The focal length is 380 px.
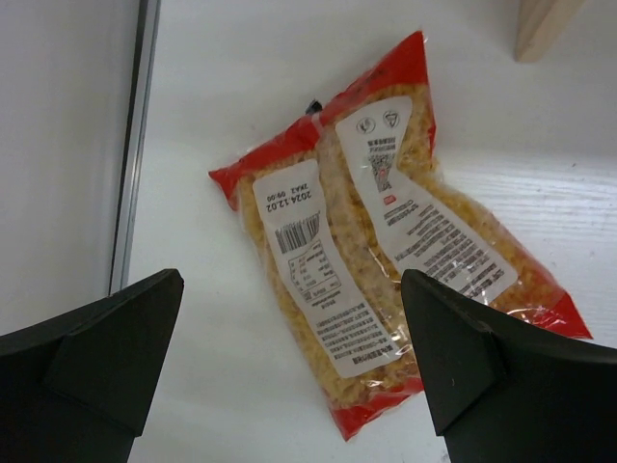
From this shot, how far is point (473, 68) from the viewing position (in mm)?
269

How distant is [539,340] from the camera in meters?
0.08

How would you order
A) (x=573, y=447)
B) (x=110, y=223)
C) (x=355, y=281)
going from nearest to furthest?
1. (x=573, y=447)
2. (x=355, y=281)
3. (x=110, y=223)

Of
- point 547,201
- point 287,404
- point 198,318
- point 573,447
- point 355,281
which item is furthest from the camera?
point 198,318

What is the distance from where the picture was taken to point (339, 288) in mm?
215

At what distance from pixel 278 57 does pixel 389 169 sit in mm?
148

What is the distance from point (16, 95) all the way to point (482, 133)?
0.34 metres

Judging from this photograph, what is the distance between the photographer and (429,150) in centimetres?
24.7

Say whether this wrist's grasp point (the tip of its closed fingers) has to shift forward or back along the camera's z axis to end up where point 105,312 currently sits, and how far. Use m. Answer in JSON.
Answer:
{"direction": "back", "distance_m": 0.054}

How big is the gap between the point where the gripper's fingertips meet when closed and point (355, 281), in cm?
6.9

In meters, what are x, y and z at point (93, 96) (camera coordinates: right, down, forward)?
(-0.201, -0.129, 0.345)

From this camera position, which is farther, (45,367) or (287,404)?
(287,404)

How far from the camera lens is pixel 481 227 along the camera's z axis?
0.21m

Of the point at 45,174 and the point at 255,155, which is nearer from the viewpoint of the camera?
the point at 255,155

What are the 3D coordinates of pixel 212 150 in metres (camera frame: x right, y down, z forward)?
(-0.082, -0.071, 0.313)

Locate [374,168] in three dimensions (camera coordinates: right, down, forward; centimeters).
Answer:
(3.6, -3.9, 21.3)

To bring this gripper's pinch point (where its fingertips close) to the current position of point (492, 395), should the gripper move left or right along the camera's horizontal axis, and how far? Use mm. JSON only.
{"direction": "right", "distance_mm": 45}

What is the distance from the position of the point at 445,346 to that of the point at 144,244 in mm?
286

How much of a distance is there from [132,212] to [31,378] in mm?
296

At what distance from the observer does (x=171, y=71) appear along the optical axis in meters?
0.33

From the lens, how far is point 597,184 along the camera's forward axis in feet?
0.81

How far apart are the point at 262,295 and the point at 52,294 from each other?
0.19 meters

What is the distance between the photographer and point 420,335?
0.420 feet

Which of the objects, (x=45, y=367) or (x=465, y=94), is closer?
(x=45, y=367)

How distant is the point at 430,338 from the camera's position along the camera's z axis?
11.9 cm

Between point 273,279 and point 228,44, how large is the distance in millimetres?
204

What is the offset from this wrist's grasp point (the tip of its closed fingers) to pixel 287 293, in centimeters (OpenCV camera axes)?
(-0.9, 2.0, 9.2)
